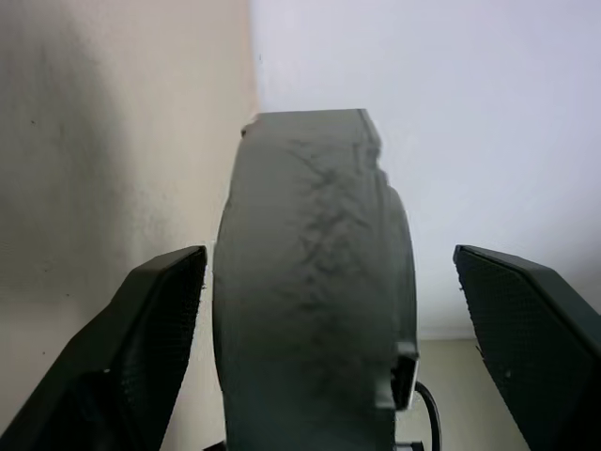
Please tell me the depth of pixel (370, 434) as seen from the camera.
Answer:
2.6 inches.
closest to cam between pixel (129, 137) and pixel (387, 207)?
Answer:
Pixel (387, 207).
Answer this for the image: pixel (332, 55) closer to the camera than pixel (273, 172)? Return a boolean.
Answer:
False
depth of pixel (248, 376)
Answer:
2.7 inches.
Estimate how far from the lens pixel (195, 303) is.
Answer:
3.8 inches.
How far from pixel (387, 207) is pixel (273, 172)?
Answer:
1.1 inches.
